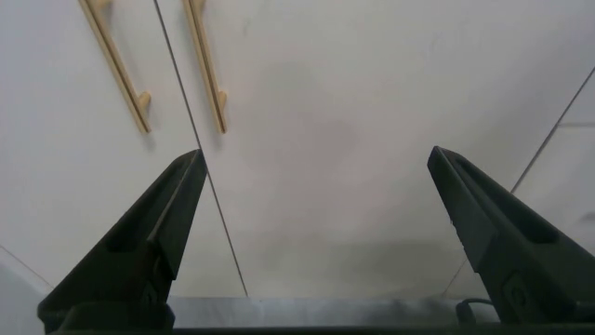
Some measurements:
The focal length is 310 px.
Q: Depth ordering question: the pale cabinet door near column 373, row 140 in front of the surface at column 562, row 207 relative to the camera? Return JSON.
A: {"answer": true}
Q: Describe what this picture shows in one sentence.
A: A wrist camera looks past two dark gripper fingers at plain white cabinet fronts, two of which have long light-wood bar handles.
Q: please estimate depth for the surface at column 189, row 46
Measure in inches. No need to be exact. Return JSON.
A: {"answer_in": 9}
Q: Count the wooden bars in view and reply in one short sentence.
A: There are two wooden bars.
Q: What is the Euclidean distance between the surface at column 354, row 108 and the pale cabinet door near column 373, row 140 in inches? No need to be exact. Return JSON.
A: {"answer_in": 2}
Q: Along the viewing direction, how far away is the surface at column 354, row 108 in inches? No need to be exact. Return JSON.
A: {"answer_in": 11}
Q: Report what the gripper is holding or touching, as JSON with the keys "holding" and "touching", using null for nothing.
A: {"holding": null, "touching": null}
